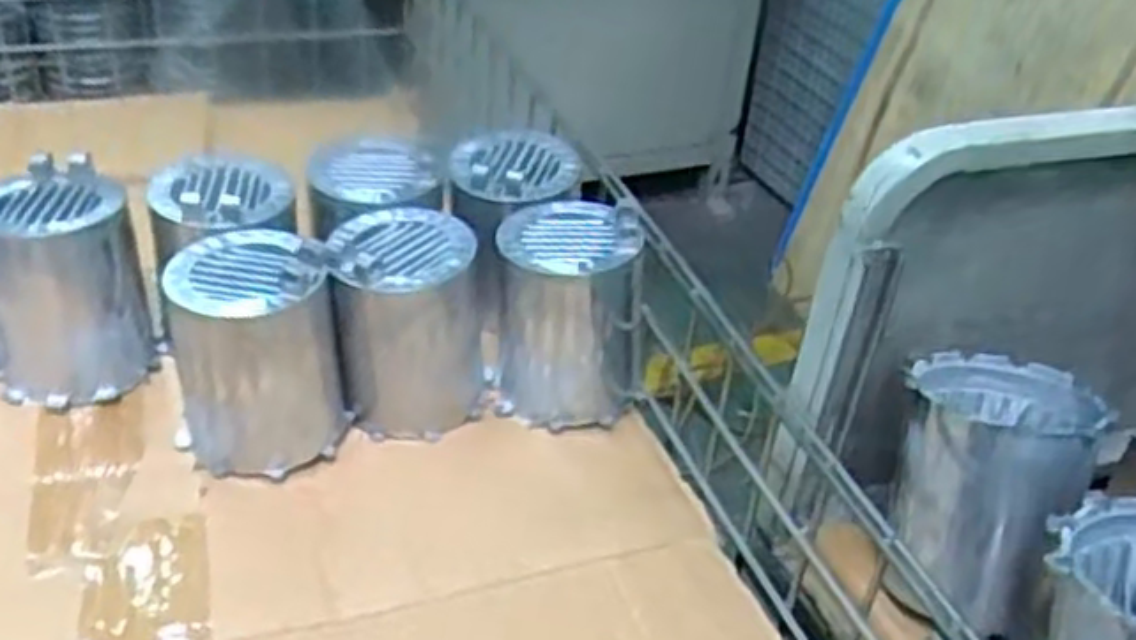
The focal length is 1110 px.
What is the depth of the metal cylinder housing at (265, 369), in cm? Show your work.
Edge pixels: (237, 230), (271, 479)
Actual span: about 14.5 cm
Apparent span = sqrt((271 - 237)^2 + (479 - 230)^2) = 251 px
Depth = focal length * actual span / apparent span = 1110 * 14.5 / 251 = 64.1 cm
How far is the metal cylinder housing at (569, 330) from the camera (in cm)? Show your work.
Edge pixels: (569, 201), (569, 428)
Actual span: about 14.2 cm
Apparent span = 428 - 201 = 227 px
Depth = focal length * actual span / apparent span = 1110 * 14.2 / 227 = 69.4 cm
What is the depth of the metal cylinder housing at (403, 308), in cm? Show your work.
Edge pixels: (396, 208), (428, 438)
Actual span: about 14.2 cm
Apparent span = sqrt((428 - 396)^2 + (438 - 208)^2) = 232 px
Depth = focal length * actual span / apparent span = 1110 * 14.2 / 232 = 67.9 cm
